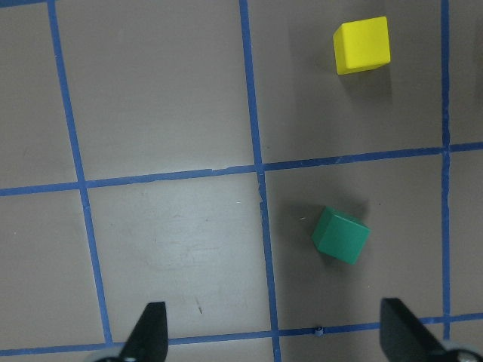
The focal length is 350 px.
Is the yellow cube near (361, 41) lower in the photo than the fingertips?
no

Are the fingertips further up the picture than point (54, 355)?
yes

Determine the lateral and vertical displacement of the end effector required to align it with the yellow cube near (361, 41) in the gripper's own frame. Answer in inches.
right by 4.5 and up by 7.4

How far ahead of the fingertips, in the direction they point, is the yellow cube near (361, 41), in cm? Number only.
25.0

